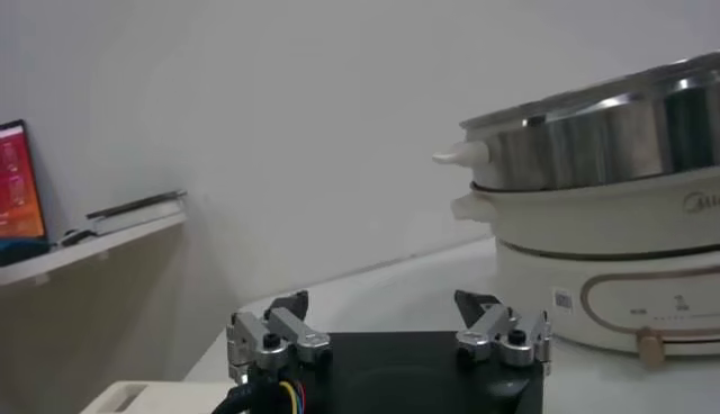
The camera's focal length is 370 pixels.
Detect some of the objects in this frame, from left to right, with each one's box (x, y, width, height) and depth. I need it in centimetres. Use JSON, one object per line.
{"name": "white wall shelf", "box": [0, 213, 187, 74], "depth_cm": 39.0}
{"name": "tablet with red screen", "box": [0, 120, 45, 118], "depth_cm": 67.7}
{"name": "book", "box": [86, 190, 100, 29], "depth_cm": 64.9}
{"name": "book", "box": [92, 198, 91, 37], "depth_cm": 64.9}
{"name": "white plastic object", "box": [433, 141, 57, 27], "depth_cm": 33.9}
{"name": "white electric cooker", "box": [434, 53, 286, 311], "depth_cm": 26.5}
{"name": "stainless steel steamer pot", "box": [434, 52, 286, 207], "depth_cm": 24.8}
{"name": "white plastic object", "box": [451, 192, 45, 31], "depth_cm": 36.6}
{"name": "white plastic object", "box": [476, 169, 244, 85], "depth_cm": 24.6}
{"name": "white plastic object", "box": [496, 243, 224, 113], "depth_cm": 27.9}

